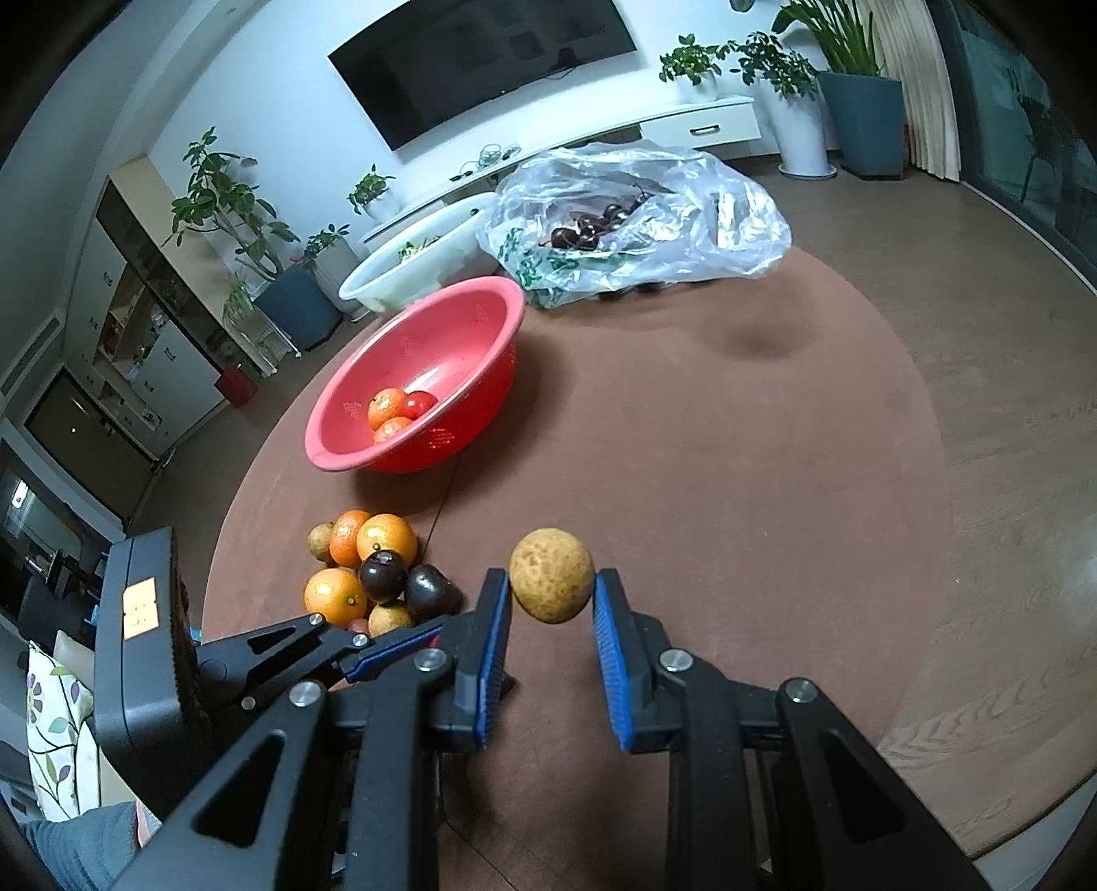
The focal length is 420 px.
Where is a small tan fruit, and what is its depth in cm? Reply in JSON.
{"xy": [550, 561], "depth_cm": 11.3}
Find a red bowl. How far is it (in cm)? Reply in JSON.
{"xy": [451, 345], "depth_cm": 35.8}
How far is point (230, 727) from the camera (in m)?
0.11
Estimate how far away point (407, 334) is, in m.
0.35
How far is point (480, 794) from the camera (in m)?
0.14
